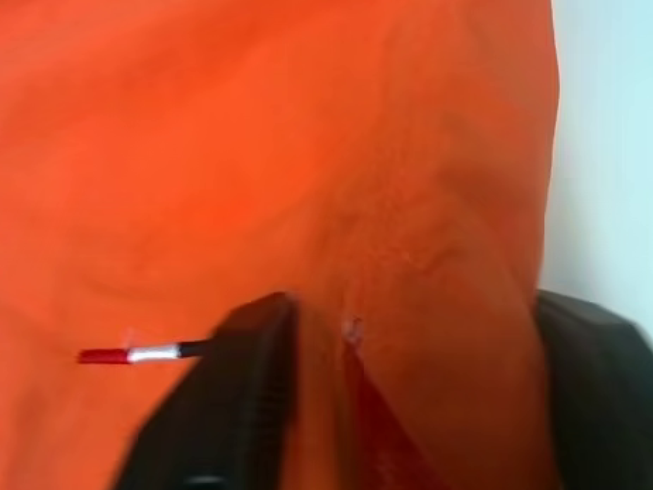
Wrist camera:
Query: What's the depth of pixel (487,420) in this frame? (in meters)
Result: About 0.073 m from the camera.
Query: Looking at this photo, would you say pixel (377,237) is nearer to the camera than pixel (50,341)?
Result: Yep
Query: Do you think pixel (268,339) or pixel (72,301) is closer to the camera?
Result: Pixel (268,339) is closer to the camera.
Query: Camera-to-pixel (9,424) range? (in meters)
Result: Pixel (9,424) sits about 0.116 m away.
